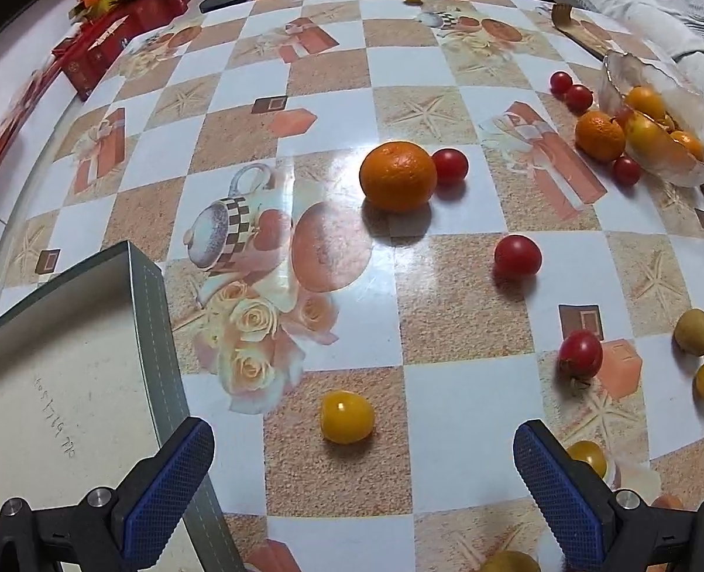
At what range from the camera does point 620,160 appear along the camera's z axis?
180 millimetres

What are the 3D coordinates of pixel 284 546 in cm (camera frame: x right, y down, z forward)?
(-3.1, 11.2, 12.5)

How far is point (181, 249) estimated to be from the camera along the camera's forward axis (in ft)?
0.629

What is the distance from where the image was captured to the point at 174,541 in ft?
0.405

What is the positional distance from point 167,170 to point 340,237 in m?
0.141

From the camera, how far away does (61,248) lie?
20.4 cm

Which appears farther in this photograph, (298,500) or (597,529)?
(298,500)

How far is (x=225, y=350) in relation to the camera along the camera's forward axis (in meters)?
0.165

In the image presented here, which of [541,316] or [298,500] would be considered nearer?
[298,500]

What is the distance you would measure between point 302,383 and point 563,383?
122 millimetres

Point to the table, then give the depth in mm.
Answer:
(464, 447), 138 mm

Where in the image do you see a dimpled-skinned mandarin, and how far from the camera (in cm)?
(398, 176), 16.3 cm

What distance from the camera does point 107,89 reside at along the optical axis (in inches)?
11.41

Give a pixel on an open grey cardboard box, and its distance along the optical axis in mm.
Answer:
(66, 386), 155 mm

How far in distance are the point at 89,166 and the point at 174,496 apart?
0.287 meters

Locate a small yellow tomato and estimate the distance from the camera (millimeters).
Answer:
(347, 416), 133 millimeters

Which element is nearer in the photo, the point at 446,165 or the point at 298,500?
the point at 298,500

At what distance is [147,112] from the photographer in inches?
10.17

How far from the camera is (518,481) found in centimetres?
12.9

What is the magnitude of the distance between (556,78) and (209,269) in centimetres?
28.6

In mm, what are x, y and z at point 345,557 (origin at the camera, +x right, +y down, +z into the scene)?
(-4, 115, 122)
